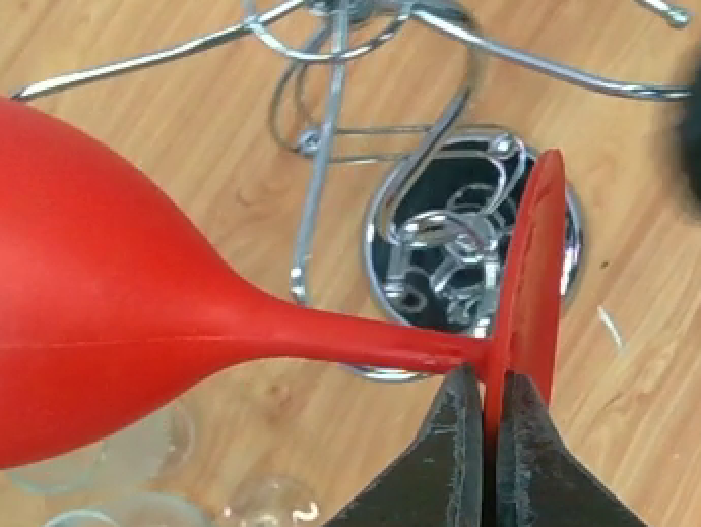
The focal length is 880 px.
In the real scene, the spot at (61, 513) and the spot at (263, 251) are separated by 213 millimetres, point to point.
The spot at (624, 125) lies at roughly 561 millimetres from the camera.
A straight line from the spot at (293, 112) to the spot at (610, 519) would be 563 millimetres long.
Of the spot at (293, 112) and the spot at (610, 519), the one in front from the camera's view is the spot at (610, 519).
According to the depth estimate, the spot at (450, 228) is 552 millimetres from the camera.
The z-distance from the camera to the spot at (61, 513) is 602 millimetres.
